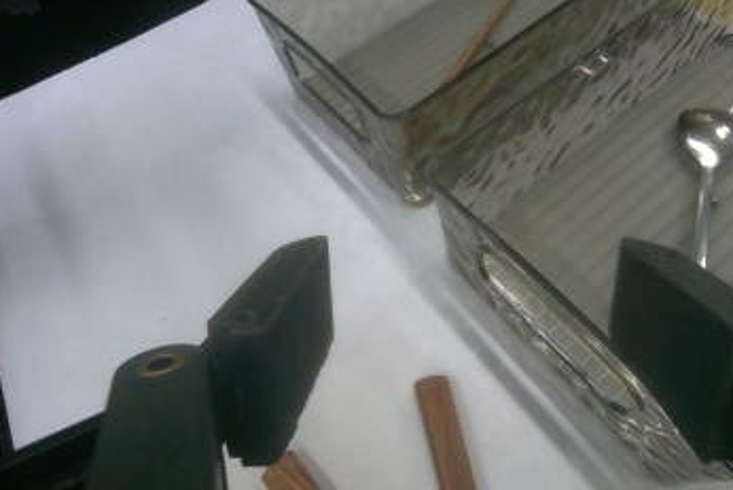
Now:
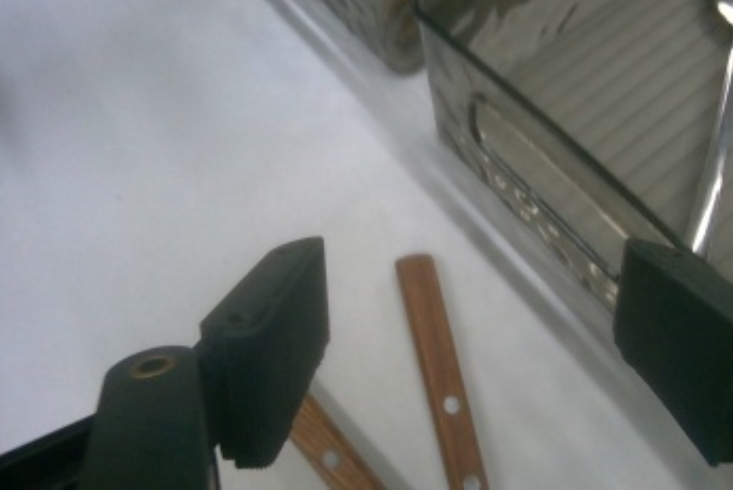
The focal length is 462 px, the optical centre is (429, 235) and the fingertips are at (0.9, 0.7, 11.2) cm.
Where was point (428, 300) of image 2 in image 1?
[445, 418]
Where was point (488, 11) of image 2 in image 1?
[491, 157]
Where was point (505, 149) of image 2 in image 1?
[505, 285]
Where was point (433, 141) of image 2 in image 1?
[445, 267]
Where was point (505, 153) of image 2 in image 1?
[506, 288]
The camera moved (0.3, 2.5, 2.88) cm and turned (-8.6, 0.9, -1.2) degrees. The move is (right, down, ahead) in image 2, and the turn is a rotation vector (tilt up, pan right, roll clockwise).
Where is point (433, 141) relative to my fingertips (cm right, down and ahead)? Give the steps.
Match in image 1: (445, 267)
Lens distortion: small
Corrected for the turn = (445, 267) rotated by (8.6, -0.9, 1.2) degrees = (438, 198)
Shift in y = 198 - 141 = 57 px
Pixels from centre = 198 - 235 = -37 px
Depth = (focal length × move down - pixels from centre × move ahead) / shift = (462 × 2.5 - (-37) × 2.88) / 57 = (1155 - (-106.56)) / 57 = 1261.56 / 57 = 22.1 cm
Right of the camera = (x - centre x) × depth / focal length = (433 - 429) × 22.1 / 462 = 0.2 cm
Down from the camera = (y - centre y) × depth / focal length = (141 - 235) × 22.1 / 462 = -4.5 cm
Offset = (right, down, depth) - fingertips = (0.2, -4.5, 22.1) - (0.9, 0.7, 11.2) = (-0.7, -5.2, 10.9) cm
Between the fingers? no
